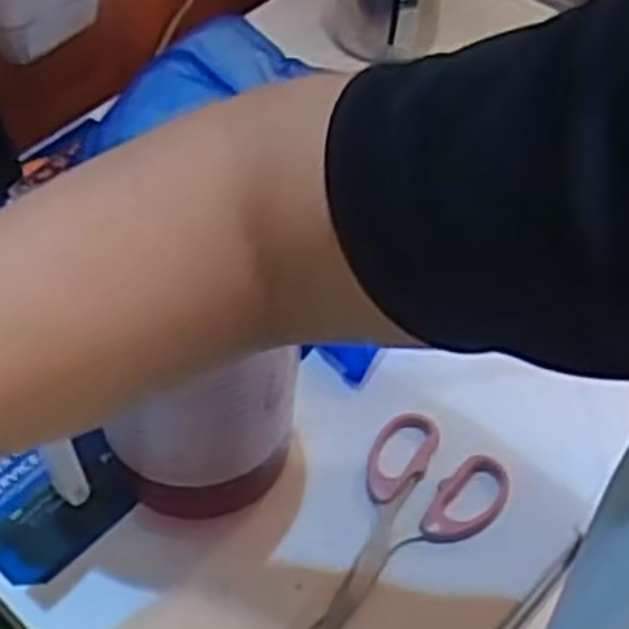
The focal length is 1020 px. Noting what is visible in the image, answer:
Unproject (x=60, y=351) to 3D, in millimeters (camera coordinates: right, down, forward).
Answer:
(-79, 11, 311)

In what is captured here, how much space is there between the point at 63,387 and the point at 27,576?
1.063 feet

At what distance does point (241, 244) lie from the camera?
32.6 cm

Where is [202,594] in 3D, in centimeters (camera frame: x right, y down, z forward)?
(-6.6, 16.4, 59.5)

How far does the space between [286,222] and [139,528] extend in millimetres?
347

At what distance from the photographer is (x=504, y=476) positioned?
2.120 ft

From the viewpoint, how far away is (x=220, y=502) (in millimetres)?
625

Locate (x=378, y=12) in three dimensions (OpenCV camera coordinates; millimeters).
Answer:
(60, -289, 980)

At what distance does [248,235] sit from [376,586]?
0.333 metres

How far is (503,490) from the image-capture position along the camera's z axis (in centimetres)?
64.2

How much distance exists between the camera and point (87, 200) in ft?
1.068

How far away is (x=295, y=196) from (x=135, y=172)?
53mm

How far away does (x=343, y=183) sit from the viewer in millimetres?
313

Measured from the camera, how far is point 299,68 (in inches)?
32.28

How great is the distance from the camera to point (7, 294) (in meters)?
0.305

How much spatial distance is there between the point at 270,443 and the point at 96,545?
126mm

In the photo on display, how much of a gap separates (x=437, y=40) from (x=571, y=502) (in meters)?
0.548

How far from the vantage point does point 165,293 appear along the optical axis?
32.1 cm
